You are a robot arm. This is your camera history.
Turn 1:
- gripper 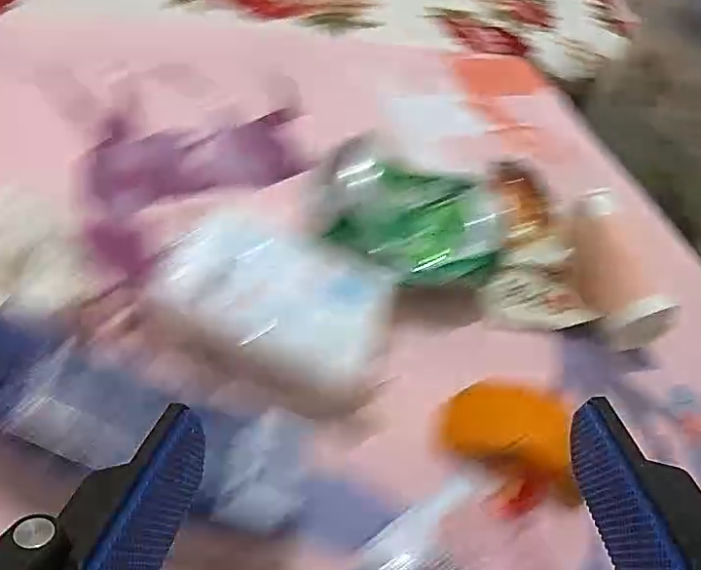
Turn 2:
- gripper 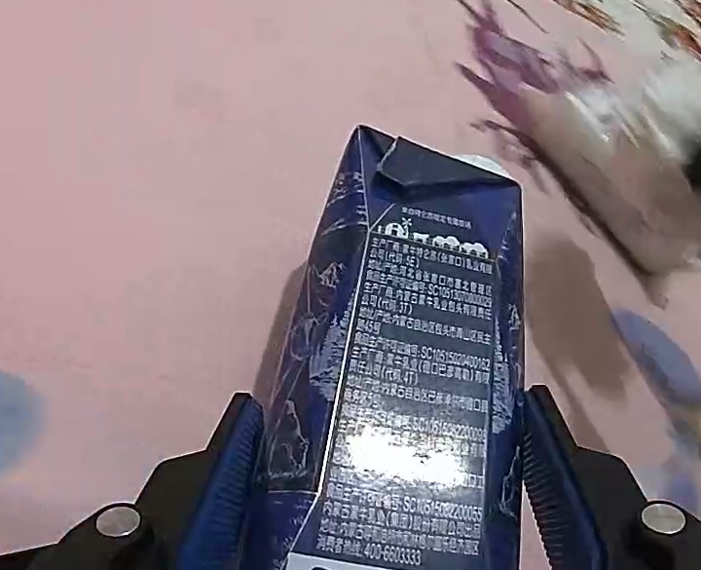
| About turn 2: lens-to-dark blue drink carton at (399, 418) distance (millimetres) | 99 |
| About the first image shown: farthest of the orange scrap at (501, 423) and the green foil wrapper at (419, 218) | green foil wrapper |
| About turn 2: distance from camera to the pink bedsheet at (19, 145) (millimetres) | 153 |
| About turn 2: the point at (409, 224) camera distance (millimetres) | 123 |
